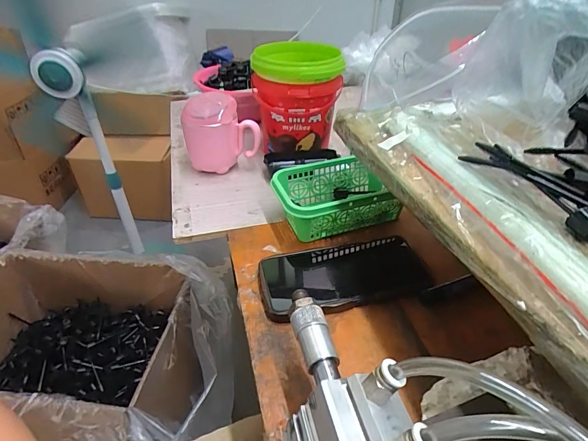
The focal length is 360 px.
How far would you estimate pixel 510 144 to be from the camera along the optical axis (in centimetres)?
27.1

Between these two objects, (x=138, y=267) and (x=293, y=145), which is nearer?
(x=293, y=145)

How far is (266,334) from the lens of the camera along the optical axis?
0.323 meters

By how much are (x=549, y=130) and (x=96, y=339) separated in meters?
0.845

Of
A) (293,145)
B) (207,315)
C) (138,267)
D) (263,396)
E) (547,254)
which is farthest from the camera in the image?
(138,267)

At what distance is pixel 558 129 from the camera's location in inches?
12.18

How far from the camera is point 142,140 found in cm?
143.5

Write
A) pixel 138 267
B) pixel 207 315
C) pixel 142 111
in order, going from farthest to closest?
pixel 142 111
pixel 138 267
pixel 207 315

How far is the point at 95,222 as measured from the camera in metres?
1.633

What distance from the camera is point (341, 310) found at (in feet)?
1.113

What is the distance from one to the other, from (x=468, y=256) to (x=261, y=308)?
0.665ft

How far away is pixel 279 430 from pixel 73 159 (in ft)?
5.425

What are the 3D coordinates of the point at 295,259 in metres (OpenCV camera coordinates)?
(0.002, 0.045, 0.423)

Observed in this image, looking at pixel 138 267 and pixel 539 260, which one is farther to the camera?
pixel 138 267

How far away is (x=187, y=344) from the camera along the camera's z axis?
656 mm

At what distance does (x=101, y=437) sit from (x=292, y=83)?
576 mm

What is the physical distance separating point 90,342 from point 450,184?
79.2 cm

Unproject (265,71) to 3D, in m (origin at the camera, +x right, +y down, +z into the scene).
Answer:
(-0.039, -0.205, 0.500)

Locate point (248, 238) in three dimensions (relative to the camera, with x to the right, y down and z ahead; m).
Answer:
(-0.053, 0.021, 0.425)

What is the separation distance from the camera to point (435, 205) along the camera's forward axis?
24.0 centimetres

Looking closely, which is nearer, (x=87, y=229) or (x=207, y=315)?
(x=207, y=315)

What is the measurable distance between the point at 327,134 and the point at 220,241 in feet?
3.165

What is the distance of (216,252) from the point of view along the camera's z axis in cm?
145.0
